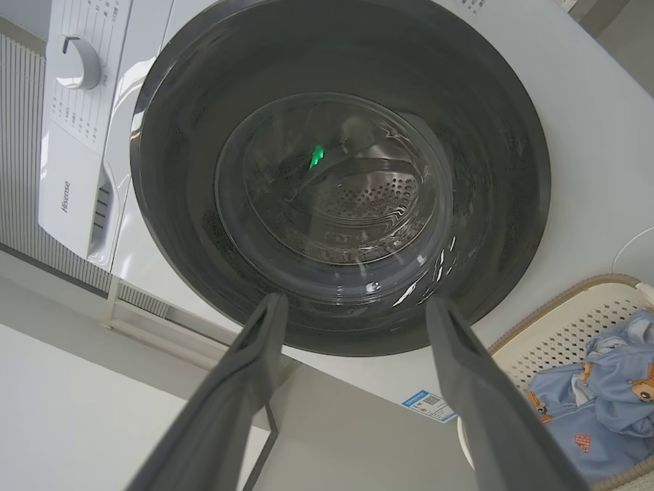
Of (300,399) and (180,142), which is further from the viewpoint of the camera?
(300,399)

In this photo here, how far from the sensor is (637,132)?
336 mm

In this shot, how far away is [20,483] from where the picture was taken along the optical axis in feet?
4.304

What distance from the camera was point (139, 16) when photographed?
13.52 inches

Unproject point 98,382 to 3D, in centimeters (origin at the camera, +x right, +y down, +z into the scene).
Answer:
(-91.0, 55.0, 142.9)

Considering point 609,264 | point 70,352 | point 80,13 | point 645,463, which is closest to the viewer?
point 645,463

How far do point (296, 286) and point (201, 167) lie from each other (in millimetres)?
212

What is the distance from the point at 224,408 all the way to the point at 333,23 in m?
0.309

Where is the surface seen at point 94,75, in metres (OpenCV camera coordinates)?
(-0.245, -0.179, 0.378)

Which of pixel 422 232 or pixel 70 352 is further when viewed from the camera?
pixel 70 352

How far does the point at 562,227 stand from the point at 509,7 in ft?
0.824

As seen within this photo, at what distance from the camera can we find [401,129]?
1.222 feet

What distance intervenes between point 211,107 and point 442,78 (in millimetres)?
226

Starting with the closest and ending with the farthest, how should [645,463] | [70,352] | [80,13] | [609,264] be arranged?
[645,463]
[80,13]
[609,264]
[70,352]

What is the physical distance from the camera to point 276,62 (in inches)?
12.86

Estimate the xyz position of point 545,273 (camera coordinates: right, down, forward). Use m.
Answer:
(0.288, 0.038, 0.449)

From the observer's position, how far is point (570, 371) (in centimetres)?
48.4

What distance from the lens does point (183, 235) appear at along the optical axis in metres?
0.465

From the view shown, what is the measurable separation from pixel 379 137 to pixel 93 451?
1.692 metres

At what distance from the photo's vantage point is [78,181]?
1.535 ft

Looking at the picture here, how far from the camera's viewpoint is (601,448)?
0.378 m

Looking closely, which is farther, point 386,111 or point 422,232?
point 422,232

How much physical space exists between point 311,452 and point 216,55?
48.41 inches
